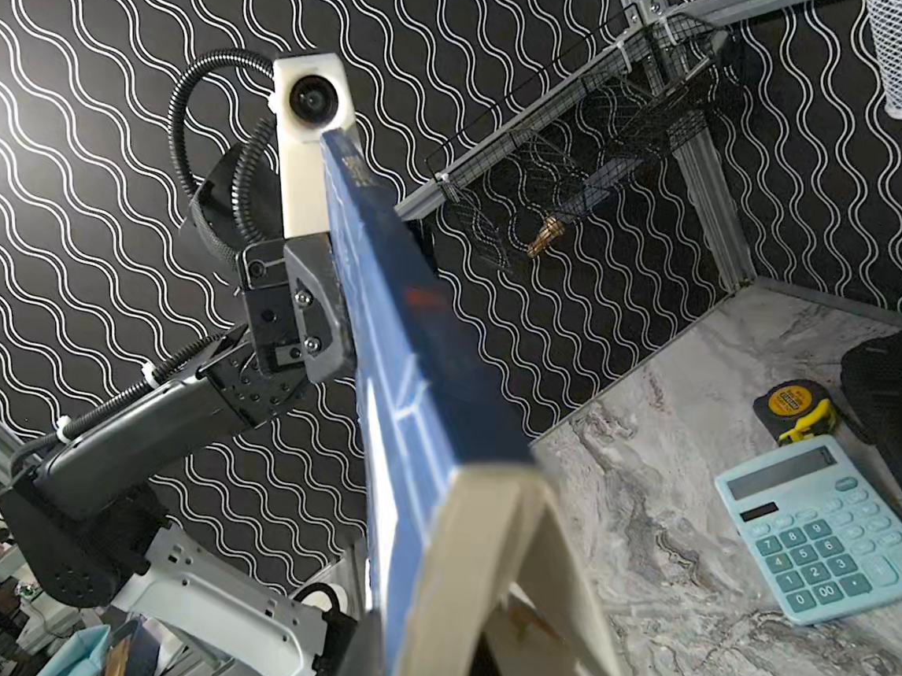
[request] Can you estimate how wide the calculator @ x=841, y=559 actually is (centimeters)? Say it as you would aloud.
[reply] Twelve centimetres.
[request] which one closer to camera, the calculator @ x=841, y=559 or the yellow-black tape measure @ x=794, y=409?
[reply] The calculator.
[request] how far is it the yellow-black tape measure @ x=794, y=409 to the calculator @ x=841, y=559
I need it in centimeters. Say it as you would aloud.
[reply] Seventeen centimetres.
